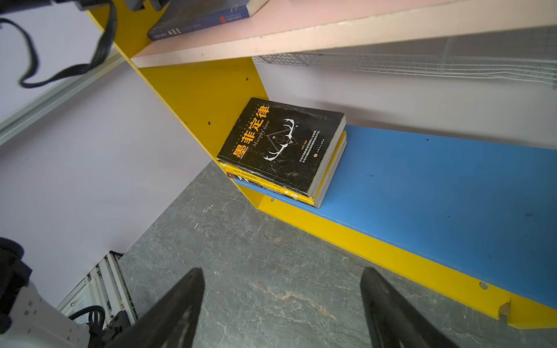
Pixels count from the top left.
> Suppose a haze effect is added that grows stronger toward the top of the picture; which of the black book @ x=281, y=141 or the navy book @ x=188, y=16 looks hazier?
the navy book
> Which direction, left or right, would a camera pan that heads toward the blue board @ x=455, y=199?
right
> To pan the camera from the navy book @ x=188, y=16 toward the black book @ x=281, y=141, which way should it turn, right or left?
right
> To move the navy book @ x=188, y=16 away from the middle of the image, do I slide it left or right?
left
> With pixel rows counted downward from the top edge, which has the smaller row number, the navy book @ x=188, y=16 or the black book @ x=281, y=141?
the navy book
> If someone wrongly assumed the black book @ x=281, y=141 and the navy book @ x=188, y=16 were equally far from the camera, would they overestimate or underestimate how big the black book @ x=281, y=141 is compared with the navy book @ x=188, y=16?
underestimate
